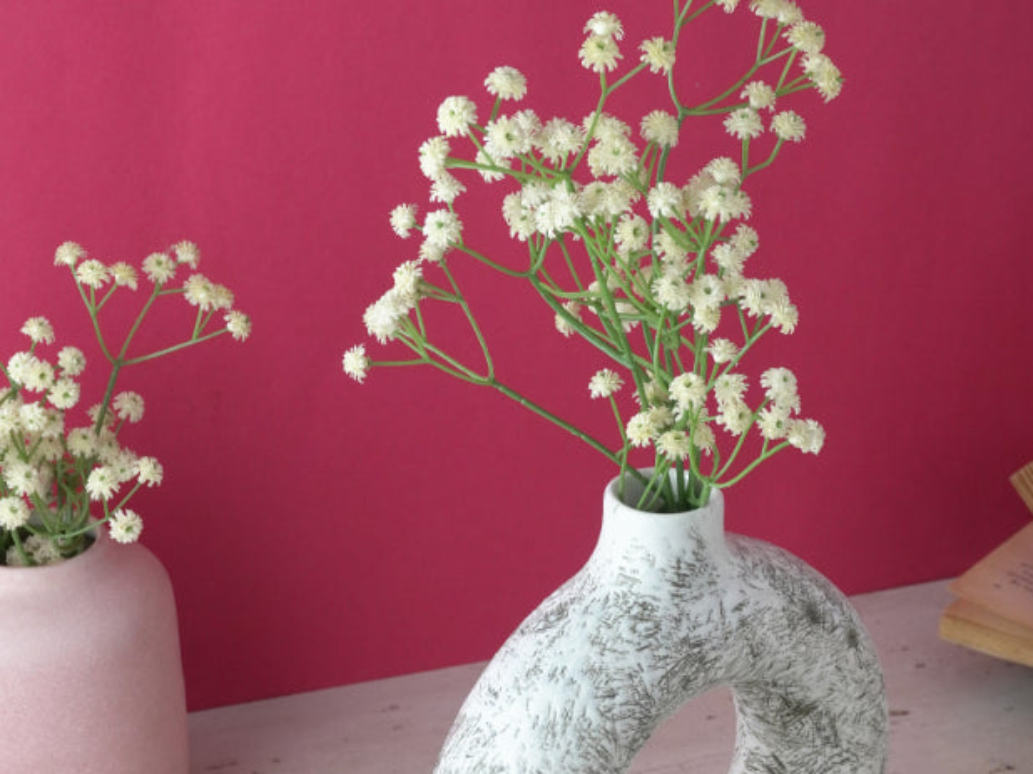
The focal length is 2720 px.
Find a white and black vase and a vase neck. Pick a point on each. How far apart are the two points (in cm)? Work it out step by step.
White and black vase: at (589, 743), depth ≈ 82.6 cm
Vase neck: at (659, 530), depth ≈ 83.2 cm
Gap in the image plane ≈ 6.8 cm
Depth gap = 83.2 - 82.6 = 0.6 cm
Distance = √(gap in the image plane² + depth gap²) = √(6.8² + 0.6²) = 6.8 cm
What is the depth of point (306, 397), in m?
1.048
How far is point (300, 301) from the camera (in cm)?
103.0
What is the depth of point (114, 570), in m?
0.964
